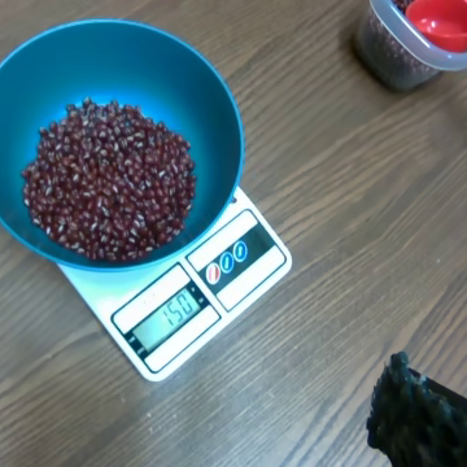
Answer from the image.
If we only count the gripper's forward direction, how far is the blue bowl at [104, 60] from the fingertips, in cm? Return JSON. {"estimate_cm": 25.6}
Which way is the red scoop at [449, 20] from the hand, and how far along each of the hand's axes, in cm? Return JSON. Positive means right and down and forward. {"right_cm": 24.5, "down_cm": -8.1, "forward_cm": 36.1}
Align with the blue bowl: left or right? Return JSON. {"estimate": "left"}
What forward distance along the gripper's axis separates the fingertips from the white scale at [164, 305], in cm? Return JSON. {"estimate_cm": 19.5}
how far sideways is the white scale from the tool tip
Measure in cm. Return JSON. Positive means right. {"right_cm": -1.3}
